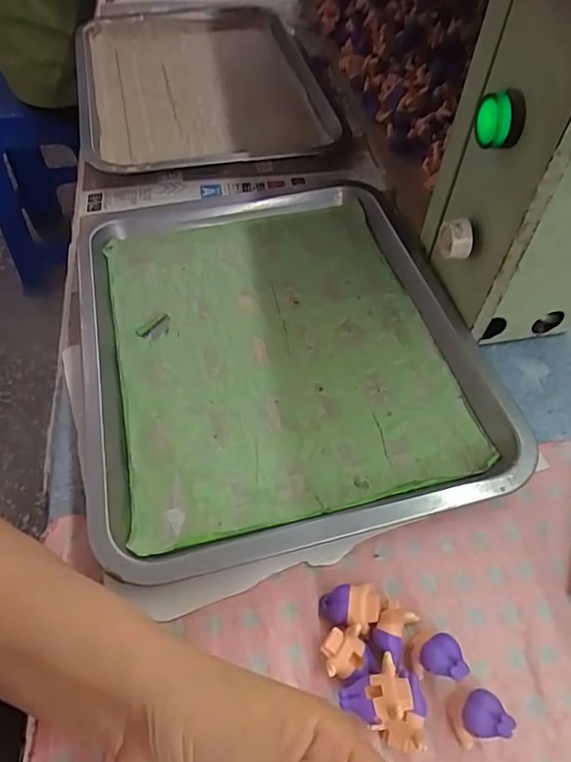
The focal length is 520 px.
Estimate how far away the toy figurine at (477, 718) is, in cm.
24.2
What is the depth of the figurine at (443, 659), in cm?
25.5
